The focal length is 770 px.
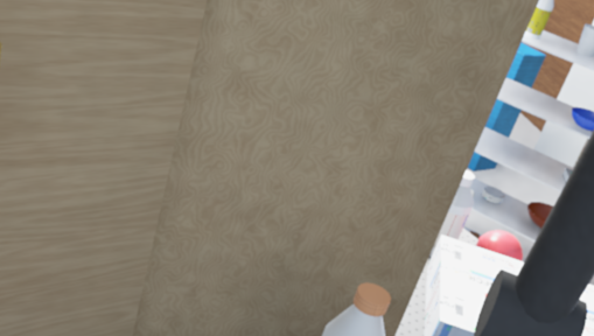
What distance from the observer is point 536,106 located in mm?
2833

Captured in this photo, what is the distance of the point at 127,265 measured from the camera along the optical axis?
700 mm

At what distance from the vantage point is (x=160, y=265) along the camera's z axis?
72.8cm

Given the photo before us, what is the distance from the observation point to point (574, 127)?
2.735 metres

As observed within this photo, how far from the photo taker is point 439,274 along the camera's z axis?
97.8 cm

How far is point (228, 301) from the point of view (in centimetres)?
76.9

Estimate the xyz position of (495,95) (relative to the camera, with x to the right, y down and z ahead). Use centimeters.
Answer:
(18.3, -6.7, 71.9)

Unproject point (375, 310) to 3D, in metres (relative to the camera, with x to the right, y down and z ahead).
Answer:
(0.067, 0.123, 0.661)

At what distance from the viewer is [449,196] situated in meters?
0.767

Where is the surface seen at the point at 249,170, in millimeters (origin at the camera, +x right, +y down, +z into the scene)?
(-44, 3, 698)

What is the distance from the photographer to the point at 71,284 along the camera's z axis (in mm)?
671

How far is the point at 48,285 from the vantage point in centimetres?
65.6
